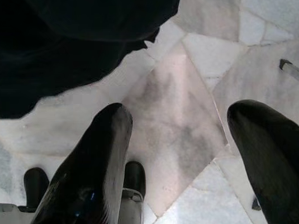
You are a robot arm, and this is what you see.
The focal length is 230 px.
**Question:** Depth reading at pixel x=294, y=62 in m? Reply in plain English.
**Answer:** The camera is 0.686 m from pixel x=294, y=62.

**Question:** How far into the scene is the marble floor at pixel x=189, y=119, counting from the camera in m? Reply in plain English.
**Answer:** Roughly 0.666 m.

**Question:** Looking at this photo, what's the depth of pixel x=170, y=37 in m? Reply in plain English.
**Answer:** It's roughly 0.690 m from the lens.

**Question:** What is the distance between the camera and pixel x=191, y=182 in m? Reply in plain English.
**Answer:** I'd estimate 0.649 m.

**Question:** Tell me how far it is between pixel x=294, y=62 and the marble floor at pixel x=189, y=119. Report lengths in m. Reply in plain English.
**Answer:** Best guess: 0.363 m.

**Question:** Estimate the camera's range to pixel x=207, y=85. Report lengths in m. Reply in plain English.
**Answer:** Close to 0.677 m.

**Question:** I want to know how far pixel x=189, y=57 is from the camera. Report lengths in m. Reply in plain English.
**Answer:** I'd estimate 0.685 m.

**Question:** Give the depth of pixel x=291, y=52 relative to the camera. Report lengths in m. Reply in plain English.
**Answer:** I'd say 0.688 m.

